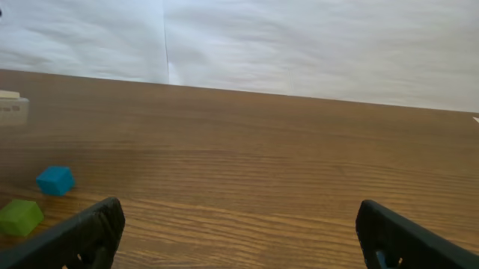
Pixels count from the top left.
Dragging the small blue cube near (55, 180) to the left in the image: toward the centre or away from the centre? away from the centre
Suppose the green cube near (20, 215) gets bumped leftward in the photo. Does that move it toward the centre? no
